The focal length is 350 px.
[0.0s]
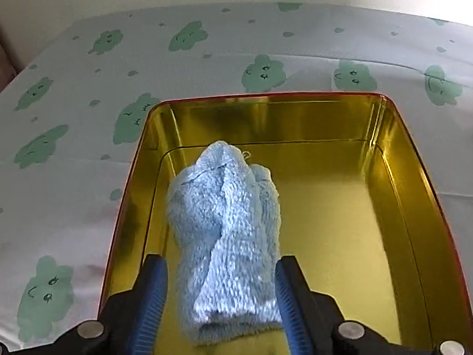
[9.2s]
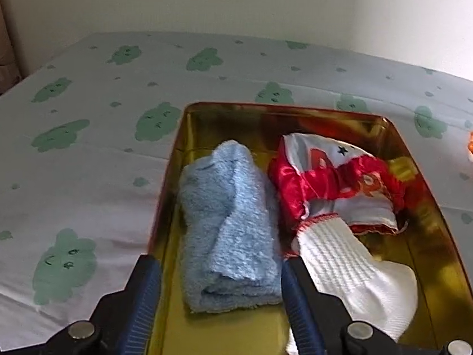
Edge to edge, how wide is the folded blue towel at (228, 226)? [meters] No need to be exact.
0.06 meters
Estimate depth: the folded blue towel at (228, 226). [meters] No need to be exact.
0.19 meters
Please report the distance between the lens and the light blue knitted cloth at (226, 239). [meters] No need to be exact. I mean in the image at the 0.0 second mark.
0.18 meters
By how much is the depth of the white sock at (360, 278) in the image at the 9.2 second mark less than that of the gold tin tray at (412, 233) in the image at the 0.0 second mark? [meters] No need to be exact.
0.03 meters
